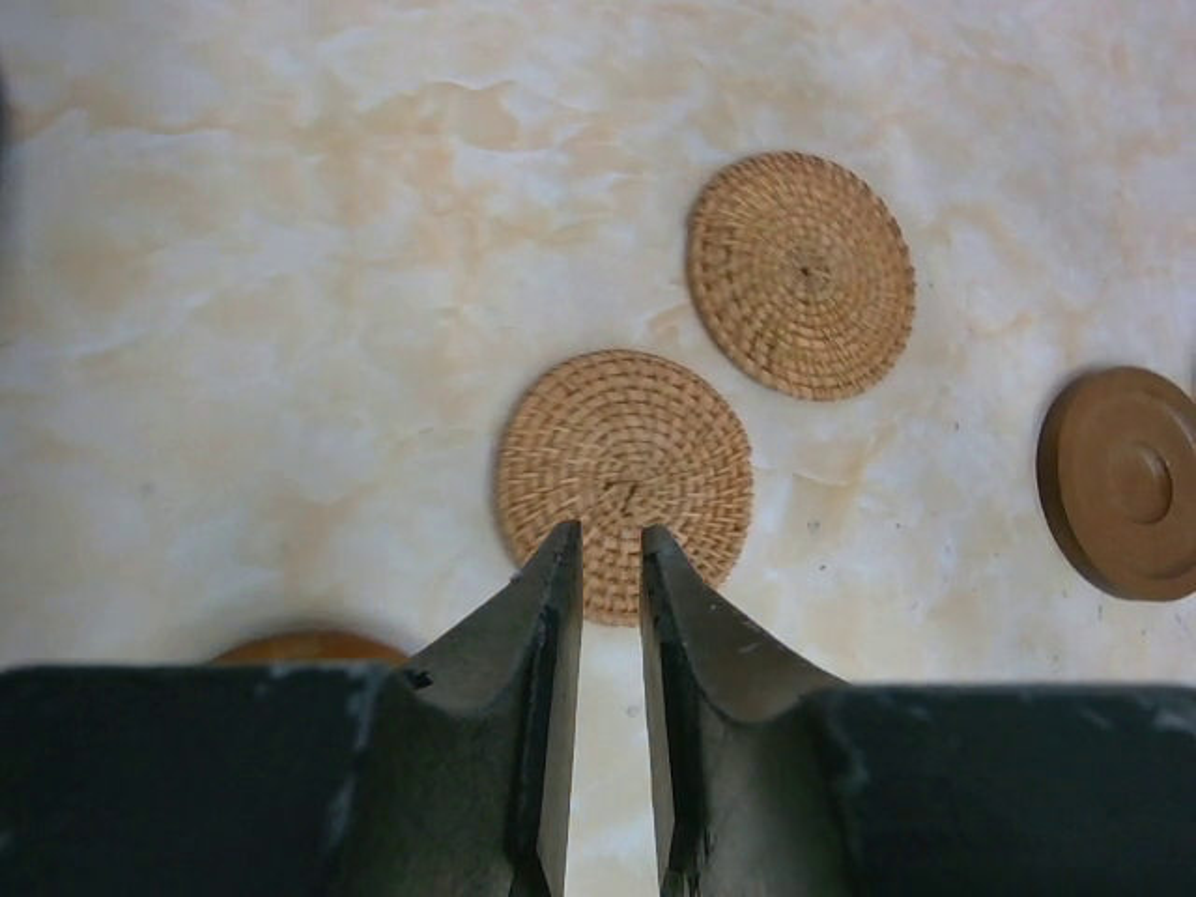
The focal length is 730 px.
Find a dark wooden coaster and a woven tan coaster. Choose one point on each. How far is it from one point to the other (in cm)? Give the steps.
Dark wooden coaster: at (1118, 430), depth ≈ 33.2 cm
Woven tan coaster: at (621, 443), depth ≈ 26.2 cm
Offset in the image plane ≈ 23.0 cm
Depth offset = 33.2 - 26.2 = 7.0 cm
Straight-line distance = √(offset in the image plane² + depth offset²) = √(23.0² + 7.0²) = 24.0 cm
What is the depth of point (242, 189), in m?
0.240
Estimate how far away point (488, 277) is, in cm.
26.1
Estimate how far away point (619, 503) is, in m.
0.257
